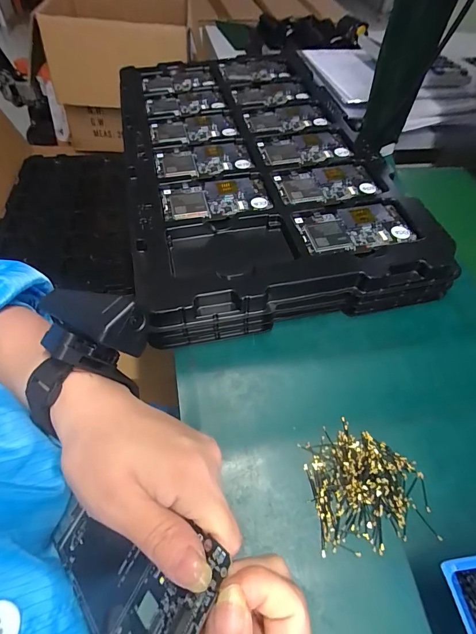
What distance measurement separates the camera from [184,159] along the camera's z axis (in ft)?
1.507

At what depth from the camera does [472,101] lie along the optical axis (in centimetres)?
61.9

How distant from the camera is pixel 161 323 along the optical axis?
1.009 feet

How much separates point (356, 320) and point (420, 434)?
12.3cm

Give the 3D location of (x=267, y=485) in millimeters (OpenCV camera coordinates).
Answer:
(23, 132, 266)

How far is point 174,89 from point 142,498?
644mm

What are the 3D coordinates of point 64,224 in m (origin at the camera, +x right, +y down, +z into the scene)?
(-0.435, -0.233, 0.851)

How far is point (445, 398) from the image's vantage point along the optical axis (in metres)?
0.315

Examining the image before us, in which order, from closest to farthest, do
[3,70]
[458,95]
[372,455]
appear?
[372,455], [458,95], [3,70]

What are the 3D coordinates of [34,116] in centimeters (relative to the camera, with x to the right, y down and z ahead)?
(-94.4, -93.1, 157.2)

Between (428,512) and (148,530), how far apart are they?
0.224m

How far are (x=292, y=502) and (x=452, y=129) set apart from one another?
27.37 inches

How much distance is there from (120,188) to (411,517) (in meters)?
0.942

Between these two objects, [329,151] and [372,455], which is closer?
[372,455]

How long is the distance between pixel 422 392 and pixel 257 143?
386 millimetres

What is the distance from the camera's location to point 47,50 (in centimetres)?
86.5

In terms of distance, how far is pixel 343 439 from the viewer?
28.7 centimetres

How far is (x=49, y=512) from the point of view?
19.4 cm

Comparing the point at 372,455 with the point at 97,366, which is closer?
the point at 97,366

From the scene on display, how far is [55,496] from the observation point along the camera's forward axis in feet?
0.630

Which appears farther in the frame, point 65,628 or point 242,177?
point 242,177

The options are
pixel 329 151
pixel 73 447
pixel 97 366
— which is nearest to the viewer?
pixel 73 447

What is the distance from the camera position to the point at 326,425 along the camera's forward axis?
0.294 m
